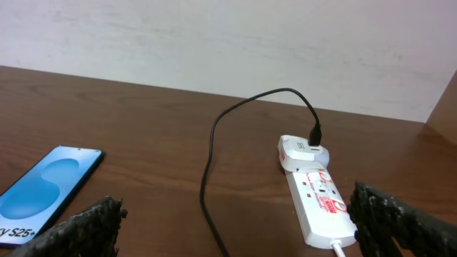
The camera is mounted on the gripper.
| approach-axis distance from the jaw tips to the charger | 26.0 centimeters |
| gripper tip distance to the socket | 24.6 centimeters |
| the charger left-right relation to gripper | left |
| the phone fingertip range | 29.8 centimeters |
